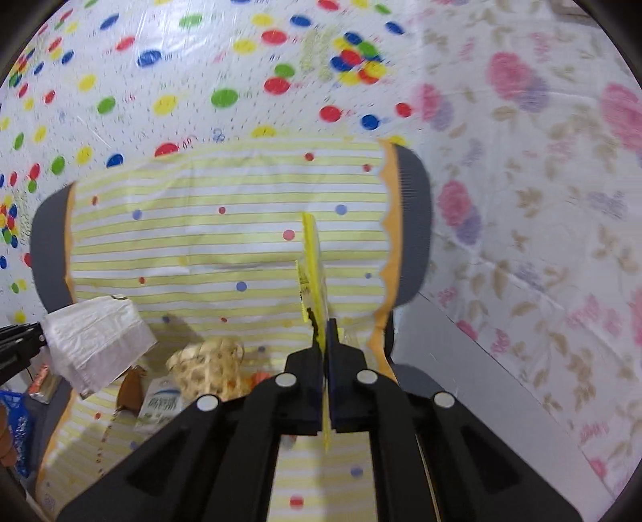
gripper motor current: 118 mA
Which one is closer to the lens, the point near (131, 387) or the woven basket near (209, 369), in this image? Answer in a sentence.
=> Of the point near (131, 387) and the woven basket near (209, 369), the one in front from the camera's view is the woven basket.
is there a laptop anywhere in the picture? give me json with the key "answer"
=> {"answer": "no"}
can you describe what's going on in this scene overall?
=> a black gripper reaches in from the bottom and its jaws hold something thin and yellow over a striped, dotted cloth or sheet. a small woven basket, a crumpled white wrapper and a few other bits lie near the lower left. the surface around it is covered with a colorful polka-dot sheet on one side and a floral one on the other.
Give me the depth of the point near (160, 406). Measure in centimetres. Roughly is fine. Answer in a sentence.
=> From the viewpoint of this photo, the point near (160, 406) is 25 cm away.
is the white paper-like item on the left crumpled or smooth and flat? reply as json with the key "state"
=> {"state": "crumpled"}
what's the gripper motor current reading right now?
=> 118 mA
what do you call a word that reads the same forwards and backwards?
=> a palindrome
